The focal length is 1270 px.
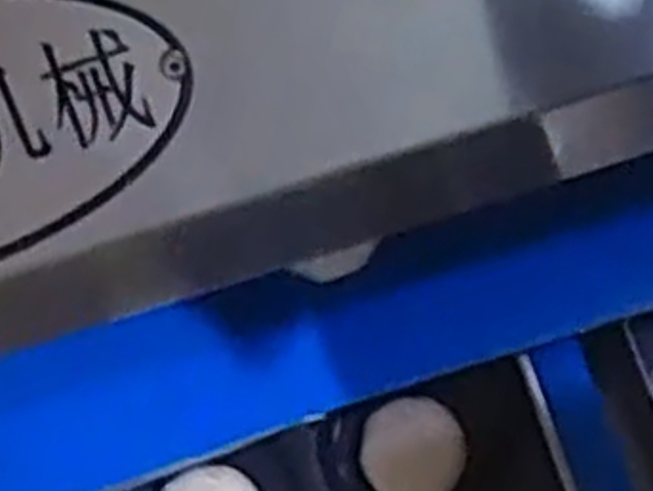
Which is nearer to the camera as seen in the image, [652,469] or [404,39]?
[404,39]

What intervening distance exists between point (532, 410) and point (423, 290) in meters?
0.088

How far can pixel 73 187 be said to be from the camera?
41.0cm

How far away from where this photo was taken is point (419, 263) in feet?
2.055

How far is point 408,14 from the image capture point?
41.4 centimetres

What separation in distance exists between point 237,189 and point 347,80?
0.051 m

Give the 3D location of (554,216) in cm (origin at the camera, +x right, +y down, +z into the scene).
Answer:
(11.3, -1.5, 62.6)

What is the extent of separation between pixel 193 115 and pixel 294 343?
23.3 centimetres

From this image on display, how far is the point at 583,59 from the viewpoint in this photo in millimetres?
428

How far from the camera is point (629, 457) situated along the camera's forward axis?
62.9 cm

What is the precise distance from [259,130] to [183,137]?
0.024 m

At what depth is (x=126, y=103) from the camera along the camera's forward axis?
1.325ft

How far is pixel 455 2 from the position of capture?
41.6 cm

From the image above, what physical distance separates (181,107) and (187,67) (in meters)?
0.013

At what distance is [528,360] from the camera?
64.1 cm

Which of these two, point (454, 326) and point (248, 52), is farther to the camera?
point (454, 326)

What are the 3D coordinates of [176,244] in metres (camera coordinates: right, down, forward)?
(-0.051, 0.000, 0.440)

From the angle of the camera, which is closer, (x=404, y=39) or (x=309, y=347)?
(x=404, y=39)

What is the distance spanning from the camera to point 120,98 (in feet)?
1.321

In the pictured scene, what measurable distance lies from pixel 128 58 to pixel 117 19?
1.2 cm

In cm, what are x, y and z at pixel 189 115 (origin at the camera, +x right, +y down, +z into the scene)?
(-4.3, -4.1, 41.0)
